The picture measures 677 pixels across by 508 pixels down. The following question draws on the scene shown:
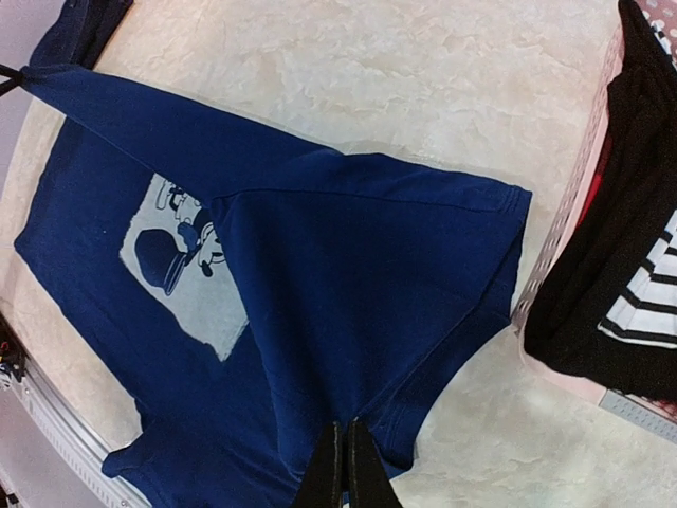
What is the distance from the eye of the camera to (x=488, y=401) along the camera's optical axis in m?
0.24

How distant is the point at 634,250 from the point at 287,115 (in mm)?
282

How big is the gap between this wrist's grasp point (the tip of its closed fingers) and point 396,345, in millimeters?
163

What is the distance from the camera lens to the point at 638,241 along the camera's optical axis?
0.399ft

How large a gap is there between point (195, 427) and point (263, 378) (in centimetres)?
10.6

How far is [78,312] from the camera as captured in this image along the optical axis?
14.81 inches

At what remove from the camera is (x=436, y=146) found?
0.27 m

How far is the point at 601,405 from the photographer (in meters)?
0.15

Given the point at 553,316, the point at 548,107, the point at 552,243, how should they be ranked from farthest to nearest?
the point at 548,107
the point at 552,243
the point at 553,316

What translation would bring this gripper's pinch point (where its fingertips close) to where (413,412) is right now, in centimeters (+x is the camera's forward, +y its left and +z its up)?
(16.3, -5.5, -7.0)

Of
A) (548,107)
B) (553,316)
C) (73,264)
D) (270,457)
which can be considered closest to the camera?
(553,316)

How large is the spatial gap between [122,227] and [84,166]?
0.13 metres

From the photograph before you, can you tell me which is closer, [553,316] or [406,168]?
[553,316]

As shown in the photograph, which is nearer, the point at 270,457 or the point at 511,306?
the point at 511,306

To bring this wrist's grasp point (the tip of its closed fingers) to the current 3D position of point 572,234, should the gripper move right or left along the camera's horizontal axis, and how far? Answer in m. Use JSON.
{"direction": "right", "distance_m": 0.119}

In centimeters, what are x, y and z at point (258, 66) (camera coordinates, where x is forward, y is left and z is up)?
(31.9, 8.1, 18.4)

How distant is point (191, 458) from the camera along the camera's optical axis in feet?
1.03

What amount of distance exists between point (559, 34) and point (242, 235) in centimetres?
32.7

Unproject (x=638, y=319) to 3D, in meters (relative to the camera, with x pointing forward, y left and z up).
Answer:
(0.163, -0.180, -0.040)

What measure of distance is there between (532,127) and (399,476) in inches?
11.94

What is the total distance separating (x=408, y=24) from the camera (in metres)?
0.28

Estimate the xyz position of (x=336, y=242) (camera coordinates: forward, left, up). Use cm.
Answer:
(27.3, 0.3, 0.7)

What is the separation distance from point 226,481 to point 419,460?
19.3 centimetres

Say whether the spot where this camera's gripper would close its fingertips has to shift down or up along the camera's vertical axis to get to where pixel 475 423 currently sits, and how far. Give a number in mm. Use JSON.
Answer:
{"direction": "down", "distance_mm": 80}

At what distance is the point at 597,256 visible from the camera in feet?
0.46

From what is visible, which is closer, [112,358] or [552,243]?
[552,243]

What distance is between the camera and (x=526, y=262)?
243 millimetres
